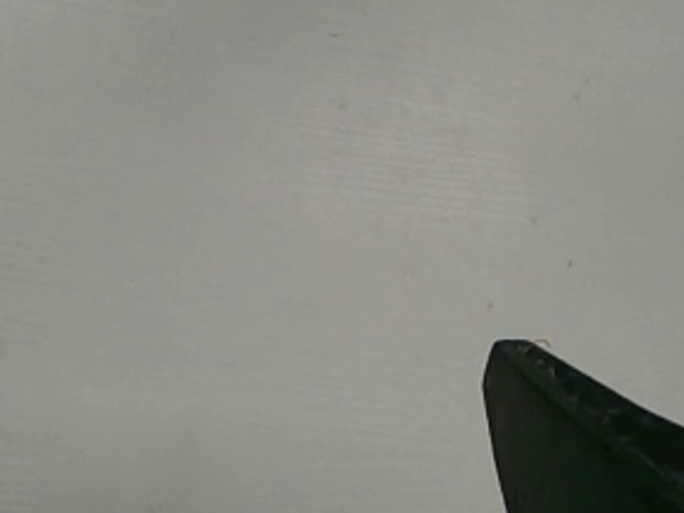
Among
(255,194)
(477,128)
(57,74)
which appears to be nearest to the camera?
(57,74)

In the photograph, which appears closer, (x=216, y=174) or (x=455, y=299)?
(x=216, y=174)

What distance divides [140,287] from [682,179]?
231mm

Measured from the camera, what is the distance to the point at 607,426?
0.107 metres

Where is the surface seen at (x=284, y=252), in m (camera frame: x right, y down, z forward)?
(-0.022, -0.001, 0.358)

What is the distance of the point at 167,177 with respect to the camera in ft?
1.113

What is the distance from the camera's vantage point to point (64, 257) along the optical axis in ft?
1.084

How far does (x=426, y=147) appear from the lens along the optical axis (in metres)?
0.372

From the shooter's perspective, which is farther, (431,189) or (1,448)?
(431,189)

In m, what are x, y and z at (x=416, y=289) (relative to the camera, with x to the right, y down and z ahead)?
(0.029, 0.013, 0.378)

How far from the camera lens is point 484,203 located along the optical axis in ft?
1.256

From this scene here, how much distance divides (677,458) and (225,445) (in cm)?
27.8

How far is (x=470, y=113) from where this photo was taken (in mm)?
376

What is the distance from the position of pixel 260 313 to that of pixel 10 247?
0.307 feet

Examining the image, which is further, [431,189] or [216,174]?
[431,189]

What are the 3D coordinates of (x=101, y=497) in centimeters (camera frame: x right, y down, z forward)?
(-8.8, 8.8, 34.5)

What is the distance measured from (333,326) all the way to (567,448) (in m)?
0.255

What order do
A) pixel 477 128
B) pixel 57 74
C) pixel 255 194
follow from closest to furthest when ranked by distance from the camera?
1. pixel 57 74
2. pixel 255 194
3. pixel 477 128

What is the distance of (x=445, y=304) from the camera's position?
0.383m

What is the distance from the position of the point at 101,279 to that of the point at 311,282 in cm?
7.9

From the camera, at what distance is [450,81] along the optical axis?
1.221 ft

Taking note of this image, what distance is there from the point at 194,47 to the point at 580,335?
0.647ft

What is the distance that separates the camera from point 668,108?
0.406m
